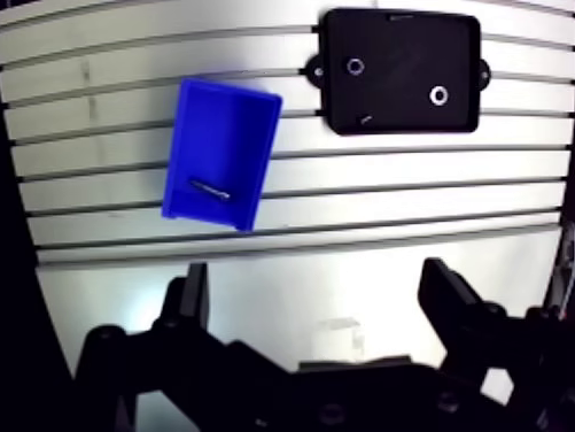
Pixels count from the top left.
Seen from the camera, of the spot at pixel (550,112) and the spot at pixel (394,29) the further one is the spot at pixel (550,112).
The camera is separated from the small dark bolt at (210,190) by 21 inches.
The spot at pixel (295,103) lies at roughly 20 inches from the camera.
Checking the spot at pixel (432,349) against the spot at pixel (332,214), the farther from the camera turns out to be the spot at pixel (432,349).
